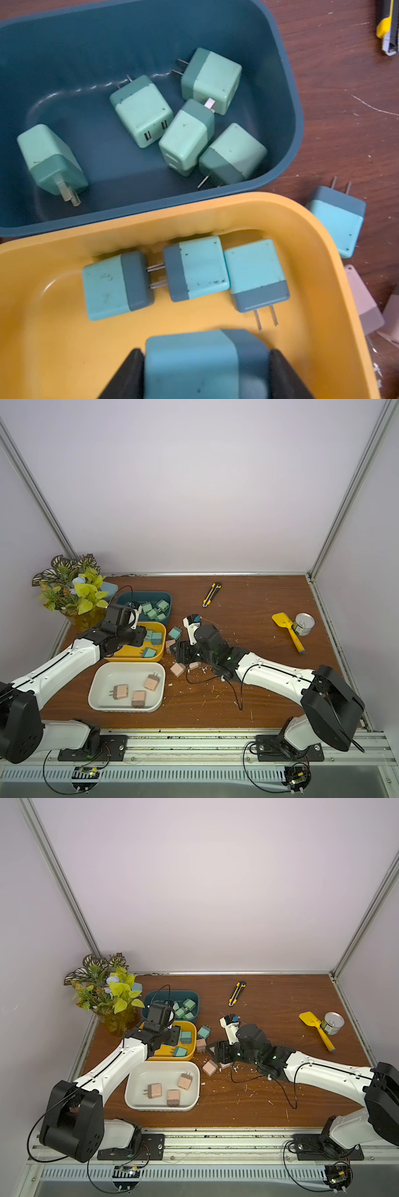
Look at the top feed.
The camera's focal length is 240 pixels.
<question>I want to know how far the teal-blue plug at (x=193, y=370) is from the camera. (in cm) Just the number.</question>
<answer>6.7</answer>
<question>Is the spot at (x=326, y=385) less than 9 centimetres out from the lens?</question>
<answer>No.</answer>
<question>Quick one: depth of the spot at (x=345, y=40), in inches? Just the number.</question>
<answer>10.7</answer>
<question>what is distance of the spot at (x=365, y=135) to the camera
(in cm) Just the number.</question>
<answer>23.9</answer>
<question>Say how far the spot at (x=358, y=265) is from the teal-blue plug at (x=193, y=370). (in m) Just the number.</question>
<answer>0.196</answer>
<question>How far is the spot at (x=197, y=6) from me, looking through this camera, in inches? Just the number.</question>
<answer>8.4</answer>
